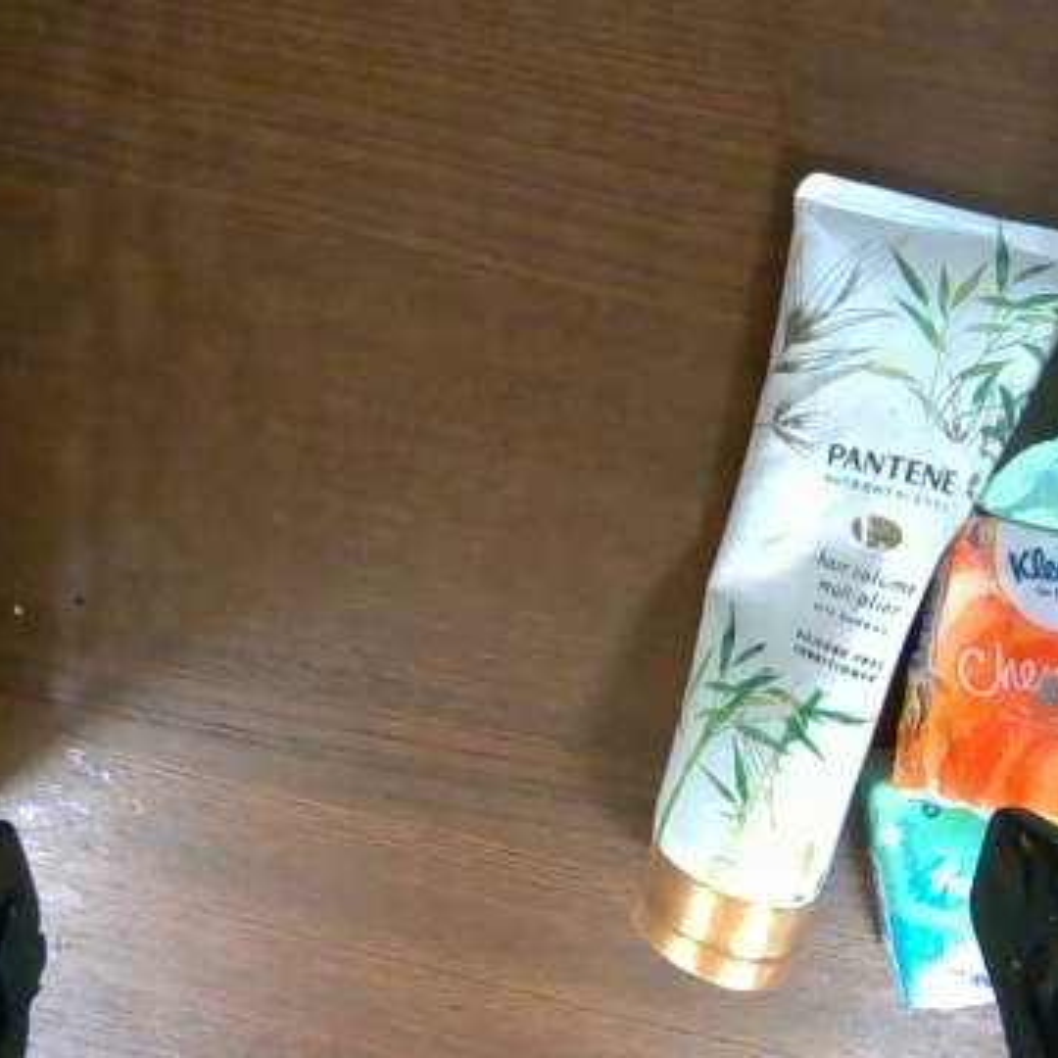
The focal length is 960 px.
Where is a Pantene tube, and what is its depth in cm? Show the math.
Position in the image: (930, 289)
Opposite edges: (770, 987), (954, 209)
Span in pixels = √((954 − 770)² + (987 − 209)²) = 799 px
Real span ≈ 21.3 cm
Distance = focal length × real span / span in pixels = 960 × 21.3 / 799 = 25.6 cm
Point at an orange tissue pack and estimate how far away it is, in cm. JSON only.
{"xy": [1047, 603], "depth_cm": 24.0}
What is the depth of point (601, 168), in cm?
25.7
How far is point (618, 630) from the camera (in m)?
0.288
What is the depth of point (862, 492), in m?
0.236
